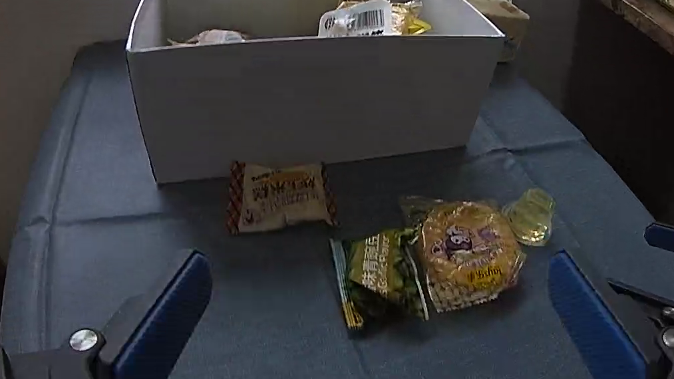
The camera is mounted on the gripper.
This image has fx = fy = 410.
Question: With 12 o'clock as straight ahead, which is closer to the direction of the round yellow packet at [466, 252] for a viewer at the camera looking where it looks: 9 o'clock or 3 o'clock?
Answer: 3 o'clock

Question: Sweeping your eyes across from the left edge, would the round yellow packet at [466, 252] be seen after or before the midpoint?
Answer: after

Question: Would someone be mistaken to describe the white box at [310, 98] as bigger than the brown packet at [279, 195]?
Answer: no

